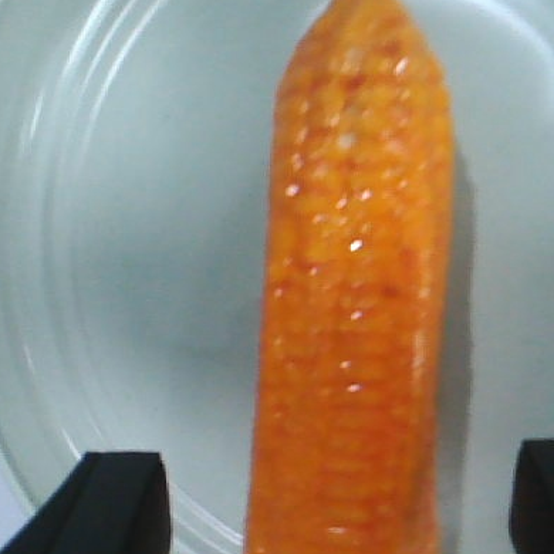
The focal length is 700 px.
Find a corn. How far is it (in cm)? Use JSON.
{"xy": [350, 338], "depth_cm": 13.2}
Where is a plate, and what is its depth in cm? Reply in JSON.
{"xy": [87, 240], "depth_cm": 19.0}
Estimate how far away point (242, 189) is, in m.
0.178
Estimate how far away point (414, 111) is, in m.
0.131
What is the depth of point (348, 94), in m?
0.132
